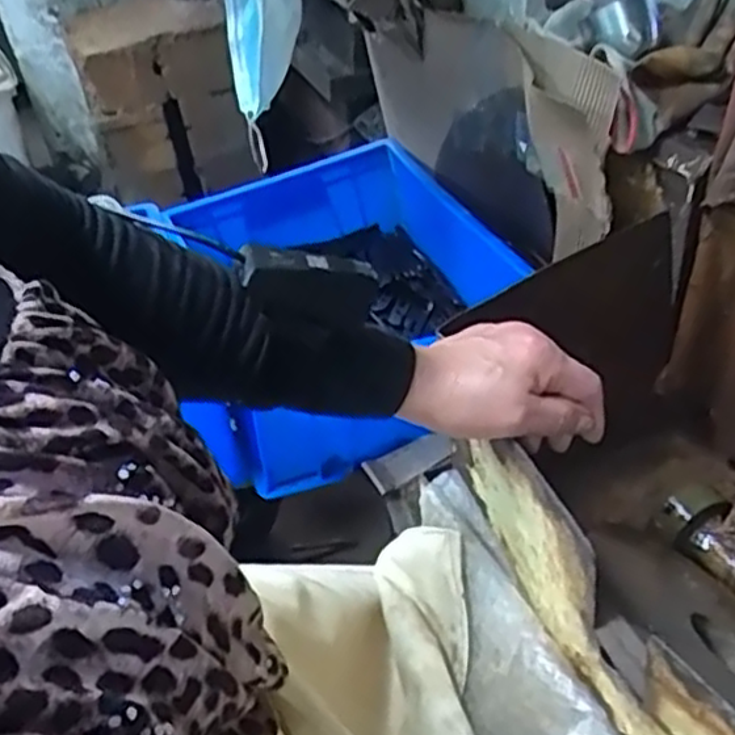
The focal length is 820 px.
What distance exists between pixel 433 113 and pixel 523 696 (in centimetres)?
56.9

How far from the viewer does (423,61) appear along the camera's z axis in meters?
0.82

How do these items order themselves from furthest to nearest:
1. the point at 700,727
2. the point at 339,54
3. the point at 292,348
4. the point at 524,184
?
the point at 339,54, the point at 524,184, the point at 292,348, the point at 700,727

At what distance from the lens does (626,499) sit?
0.66 meters

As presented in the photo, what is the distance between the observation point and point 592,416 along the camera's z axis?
1.619 ft

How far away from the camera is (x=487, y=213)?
2.894ft

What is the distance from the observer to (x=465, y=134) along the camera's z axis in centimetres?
84.5

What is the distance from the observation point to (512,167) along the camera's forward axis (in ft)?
2.60

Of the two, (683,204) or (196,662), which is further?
(683,204)

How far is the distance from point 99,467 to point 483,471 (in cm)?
37.7

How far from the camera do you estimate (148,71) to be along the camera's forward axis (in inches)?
86.17

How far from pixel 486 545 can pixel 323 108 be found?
190.0 centimetres

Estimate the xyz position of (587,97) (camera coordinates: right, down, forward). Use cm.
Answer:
(17.2, -21.0, 63.5)

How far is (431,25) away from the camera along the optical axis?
789 mm

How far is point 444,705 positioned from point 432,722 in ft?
0.04

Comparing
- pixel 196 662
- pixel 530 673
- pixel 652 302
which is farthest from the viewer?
pixel 652 302

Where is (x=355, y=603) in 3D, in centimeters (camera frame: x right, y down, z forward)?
(-1.0, 18.1, 63.8)

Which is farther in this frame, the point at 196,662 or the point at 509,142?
the point at 509,142

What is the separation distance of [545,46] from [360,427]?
1.175ft

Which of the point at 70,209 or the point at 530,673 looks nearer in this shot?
the point at 70,209

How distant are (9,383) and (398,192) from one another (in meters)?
0.81

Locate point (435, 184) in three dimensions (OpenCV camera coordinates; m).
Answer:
(0.074, -0.201, 0.897)

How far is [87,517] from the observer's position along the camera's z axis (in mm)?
187
